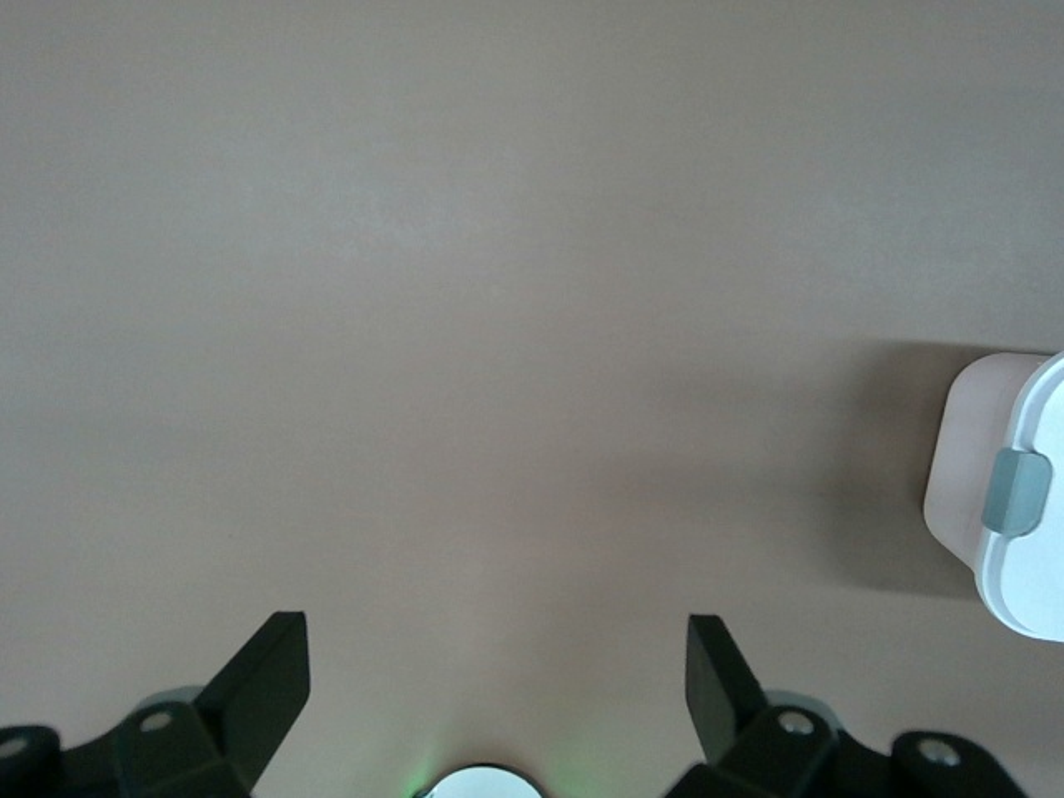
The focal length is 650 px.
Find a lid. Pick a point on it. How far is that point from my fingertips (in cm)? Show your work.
Where the fingertips would meet: pixel (496, 649), depth ~ 16.4 cm
Lid: pixel (1021, 552), depth ~ 49.0 cm
Forward = object depth - fingertip depth = 49.0 - 16.4 = 32.6 cm
Right of the fingertips ~ 38.2 cm
Down from the fingertips ~ 5.0 cm
Distance = sqrt(forward**2 + right**2 + down**2) = sqrt(32.6**2 + 38.2**2 + 5.0**2) = 50.5 cm
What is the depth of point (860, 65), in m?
0.575
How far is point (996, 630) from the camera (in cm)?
66.8
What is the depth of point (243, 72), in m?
0.597
